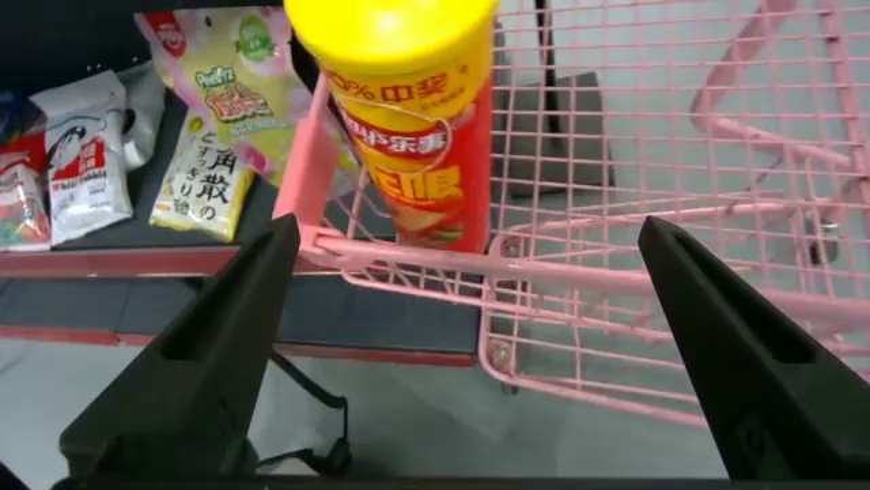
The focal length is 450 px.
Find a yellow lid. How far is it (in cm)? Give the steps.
Pixel: (370, 36)
Edges: (299, 37), (475, 37)
Apparent span = 475 − 299 = 176 px
Real span ≈ 5.3 cm
Distance from the camera = focal length × real span ÷ apparent span = 450 × 5.3 ÷ 176 = 13.6 cm
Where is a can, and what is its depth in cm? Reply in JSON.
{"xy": [400, 49], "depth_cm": 13.0}
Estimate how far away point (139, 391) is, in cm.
6.8
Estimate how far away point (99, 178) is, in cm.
57.4
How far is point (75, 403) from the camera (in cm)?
111.4
